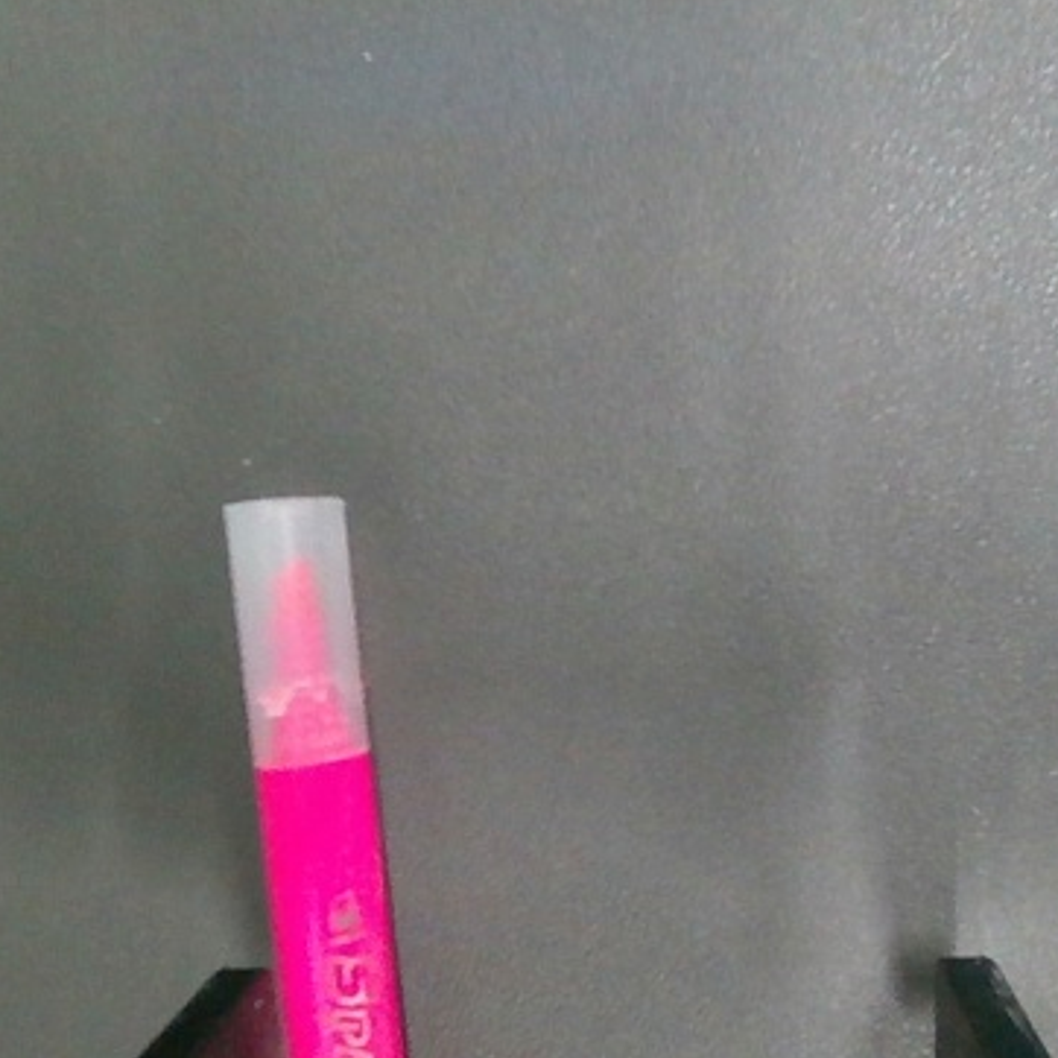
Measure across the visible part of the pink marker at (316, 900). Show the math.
Physical size ≈ 1.4 cm
Endpoints: (271, 906), (387, 893)
Size in pixels = √((387 - 271)² + (906 - 893)²) = 117 px
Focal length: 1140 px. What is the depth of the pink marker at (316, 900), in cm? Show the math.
Depth = focal length · physical size / size in pixels = 1140 · 1.4 / 117 = 13.6 cm
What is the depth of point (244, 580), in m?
0.15
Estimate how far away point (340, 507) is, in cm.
15.4
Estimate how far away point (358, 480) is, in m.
0.16
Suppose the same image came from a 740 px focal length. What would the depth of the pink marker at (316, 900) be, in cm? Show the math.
Depth = focal length · physical size / size in pixels = 740 · 1.4 / 117 = 8.9 cm
